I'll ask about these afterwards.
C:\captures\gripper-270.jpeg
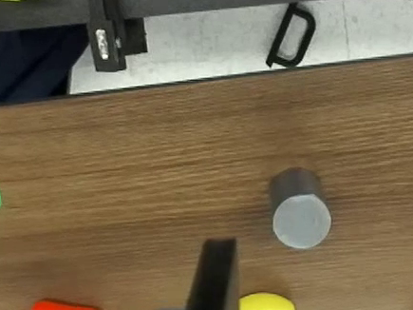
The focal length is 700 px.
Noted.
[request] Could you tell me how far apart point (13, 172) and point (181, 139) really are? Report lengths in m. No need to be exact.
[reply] ~0.13 meters
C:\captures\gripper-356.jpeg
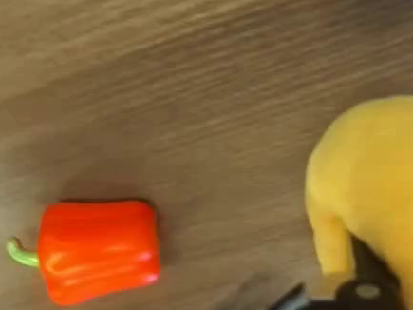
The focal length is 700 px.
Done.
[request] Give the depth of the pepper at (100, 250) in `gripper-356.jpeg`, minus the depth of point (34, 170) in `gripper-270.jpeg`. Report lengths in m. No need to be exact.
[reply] -0.21 meters
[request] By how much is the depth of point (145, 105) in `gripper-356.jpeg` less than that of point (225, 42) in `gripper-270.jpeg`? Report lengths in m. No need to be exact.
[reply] 0.90 meters
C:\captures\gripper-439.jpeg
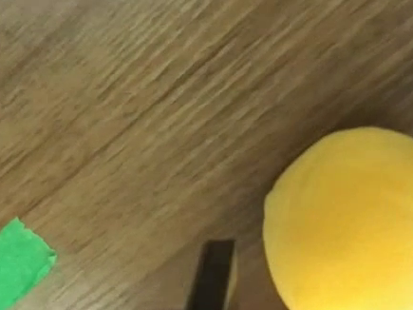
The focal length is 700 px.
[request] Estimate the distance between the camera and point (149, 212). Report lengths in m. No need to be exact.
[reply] ~0.26 meters
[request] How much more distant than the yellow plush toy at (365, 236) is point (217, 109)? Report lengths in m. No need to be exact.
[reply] ~0.04 meters
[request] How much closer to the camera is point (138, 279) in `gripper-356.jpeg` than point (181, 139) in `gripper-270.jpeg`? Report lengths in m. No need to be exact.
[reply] 0.18 meters
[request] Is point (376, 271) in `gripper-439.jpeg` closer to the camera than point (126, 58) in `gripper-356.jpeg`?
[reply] Yes
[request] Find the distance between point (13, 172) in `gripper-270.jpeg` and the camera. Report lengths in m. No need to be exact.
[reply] ~0.57 meters
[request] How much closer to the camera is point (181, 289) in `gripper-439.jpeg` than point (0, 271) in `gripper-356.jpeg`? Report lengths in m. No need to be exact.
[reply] 0.14 meters
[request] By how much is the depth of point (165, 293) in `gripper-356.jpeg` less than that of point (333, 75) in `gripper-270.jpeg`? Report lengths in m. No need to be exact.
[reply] 0.13 meters
